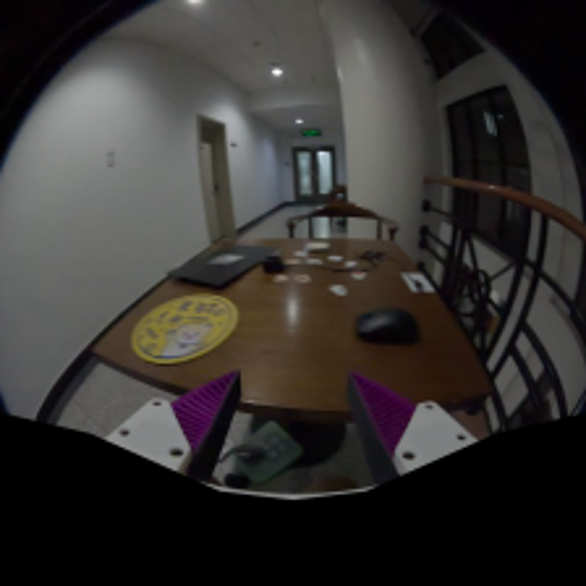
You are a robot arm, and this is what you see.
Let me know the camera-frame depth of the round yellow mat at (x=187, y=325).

roughly 39.8 centimetres

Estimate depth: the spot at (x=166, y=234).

roughly 222.6 centimetres

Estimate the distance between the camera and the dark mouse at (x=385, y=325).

roughly 32.8 centimetres

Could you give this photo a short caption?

A gripper faces a cluttered wooden table in a quiet, dimly lit hallway.

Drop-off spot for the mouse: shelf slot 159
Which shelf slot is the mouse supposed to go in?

Slot 159

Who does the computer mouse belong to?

Can't tell from the photo

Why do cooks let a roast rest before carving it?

Resting helps the meat hold on to its juices when it's sliced.

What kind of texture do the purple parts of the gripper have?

Ridged, with parallel lines

